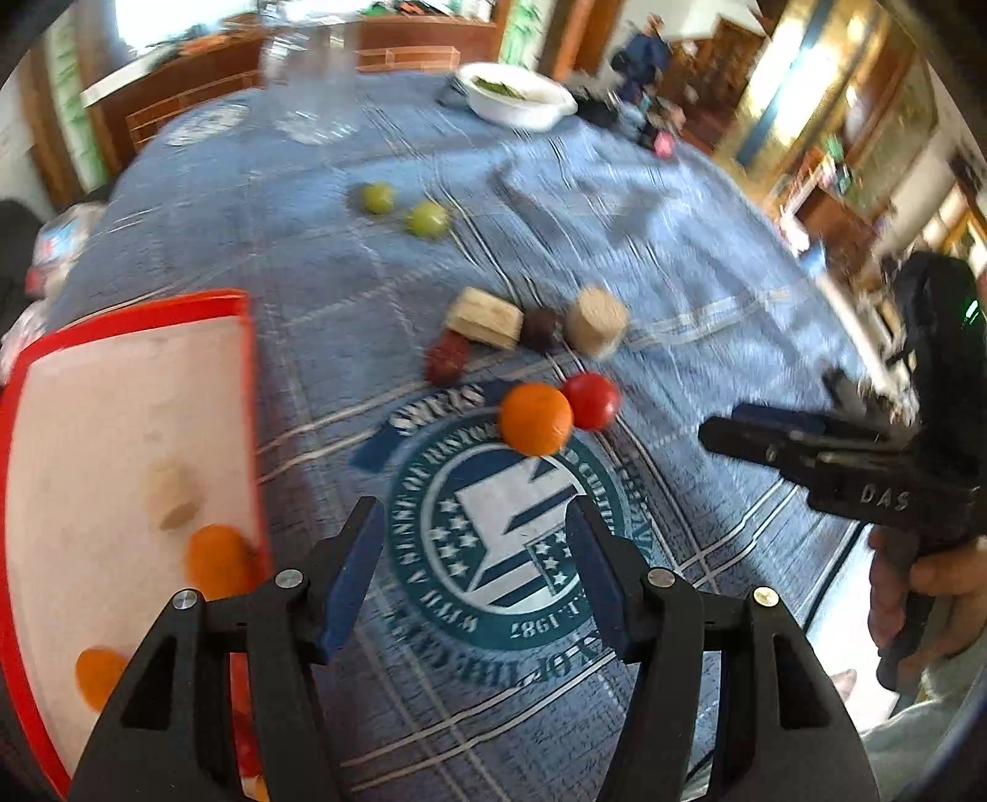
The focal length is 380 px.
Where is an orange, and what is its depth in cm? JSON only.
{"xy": [536, 413], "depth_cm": 17.1}
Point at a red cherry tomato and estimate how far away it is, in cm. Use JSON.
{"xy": [594, 396], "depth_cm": 18.4}
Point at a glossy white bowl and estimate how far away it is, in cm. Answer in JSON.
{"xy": [529, 110], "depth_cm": 33.9}
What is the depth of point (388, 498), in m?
0.167
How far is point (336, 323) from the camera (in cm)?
20.5
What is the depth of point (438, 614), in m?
0.146
